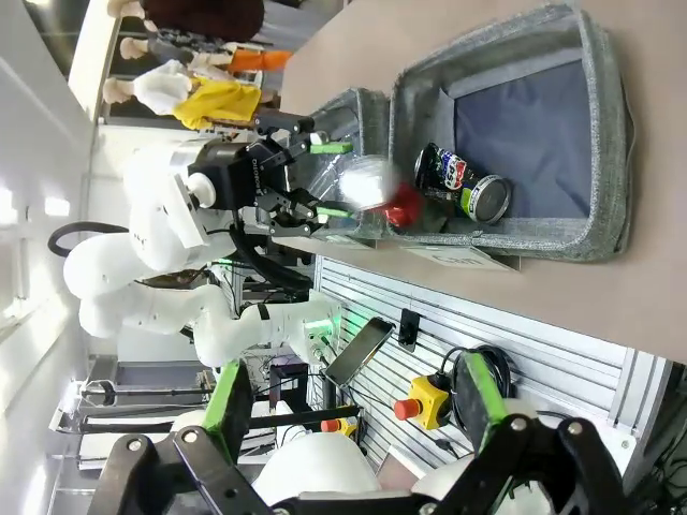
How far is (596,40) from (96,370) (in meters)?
6.276

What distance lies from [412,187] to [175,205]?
28.7 cm

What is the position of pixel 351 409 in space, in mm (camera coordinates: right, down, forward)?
(16, 301, 776)

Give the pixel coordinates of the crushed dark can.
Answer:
(463,182)

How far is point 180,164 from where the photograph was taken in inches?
16.61

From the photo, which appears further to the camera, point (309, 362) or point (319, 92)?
point (309, 362)

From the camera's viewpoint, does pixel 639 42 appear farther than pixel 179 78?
No

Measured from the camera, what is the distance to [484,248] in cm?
40.7

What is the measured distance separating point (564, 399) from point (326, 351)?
2.417 feet

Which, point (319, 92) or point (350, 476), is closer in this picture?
point (350, 476)

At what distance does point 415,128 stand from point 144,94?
7.674 ft

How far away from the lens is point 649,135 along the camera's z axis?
0.252m

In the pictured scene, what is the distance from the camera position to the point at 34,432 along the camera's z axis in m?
2.423

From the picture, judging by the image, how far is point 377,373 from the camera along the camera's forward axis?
3.005 ft

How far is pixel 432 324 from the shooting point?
2.435ft

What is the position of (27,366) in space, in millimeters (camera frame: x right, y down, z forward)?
(-2790, 889, 2515)

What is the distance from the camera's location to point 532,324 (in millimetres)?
525

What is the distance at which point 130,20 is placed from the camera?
3.563 metres
